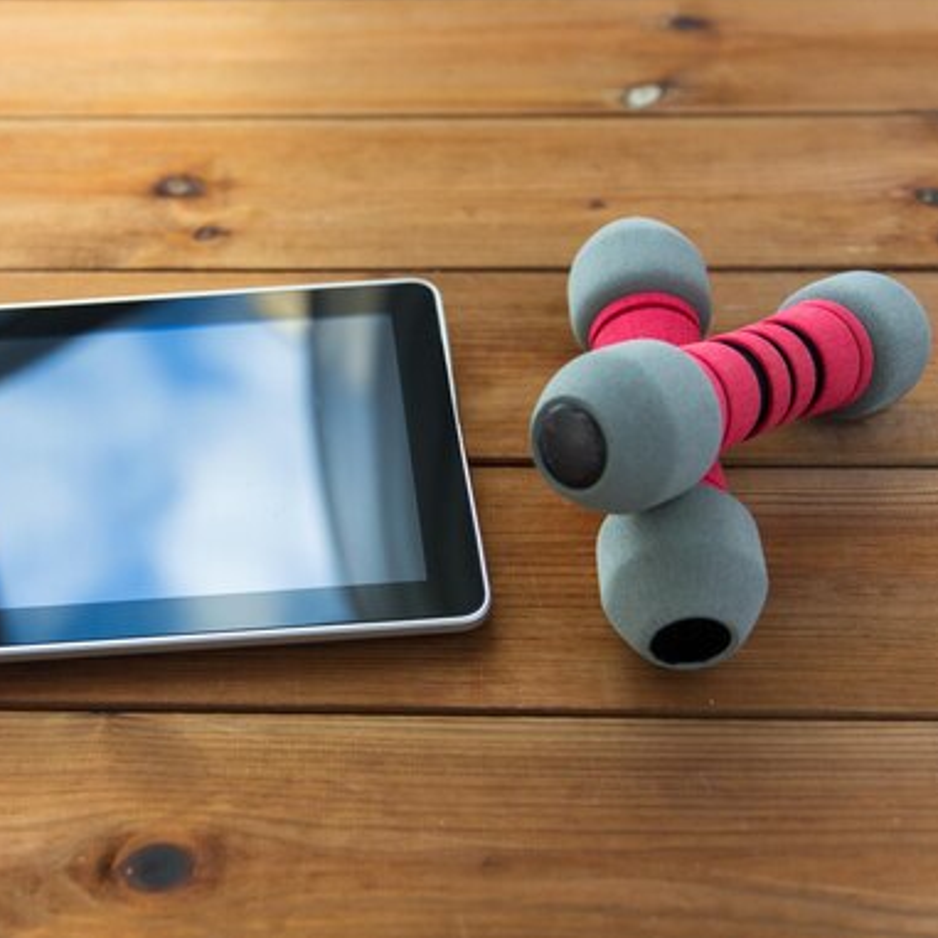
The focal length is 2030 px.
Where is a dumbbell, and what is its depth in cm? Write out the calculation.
Location: (695, 530)
Edge pixels: (641, 653), (695, 249)
Size in the image = sqrt((695 - 641)**2 + (653 - 249)**2) = 408 px
Actual size ~ 14.7 cm
Depth = focal length * actual size / size in the image = 2030 * 14.7 / 408 = 73.1 cm
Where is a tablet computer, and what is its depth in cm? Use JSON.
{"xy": [156, 478], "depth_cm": 79.8}
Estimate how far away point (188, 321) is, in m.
0.844
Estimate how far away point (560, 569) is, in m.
0.790
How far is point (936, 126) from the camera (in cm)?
93.9
